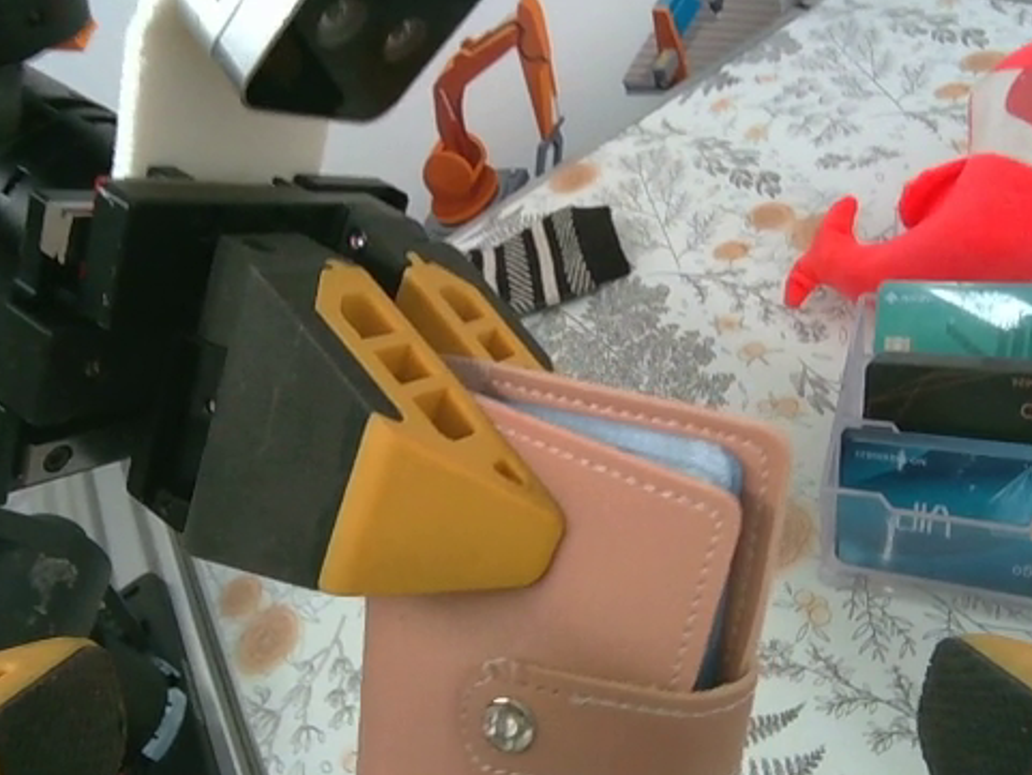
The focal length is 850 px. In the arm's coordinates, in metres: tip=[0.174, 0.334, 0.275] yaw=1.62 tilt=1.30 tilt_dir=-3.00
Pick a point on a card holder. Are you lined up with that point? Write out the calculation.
Card holder: at (569, 718)
Where the gripper would land if lowered vertically: below the image
Gap right in the image ~ -0.010 m
Gap up in the image ~ 0.019 m
Image right, in the arm's axes = (cos(yaw), sin(yaw)) = (cos(1.62), sin(1.62)) = (-0.049, 0.999)
Image up, in the arm's axes = (-sin(yaw), cos(yaw)) = (-0.999, -0.049)
Move = gap right * image right + gap up * image up = -0.010 * (-0.049, 0.999) + 0.019 * (-0.999, -0.049) = (-0.018, -0.011) m
Target = tip + move = (0.174, 0.334) + (-0.018, -0.011) = (0.156, 0.323) m
Distance to move = sqrt((-0.018)**2 + (-0.011)**2) = 0.021 m
Lined up (within 0.02 m)? 0.021 >= 0.02, so no
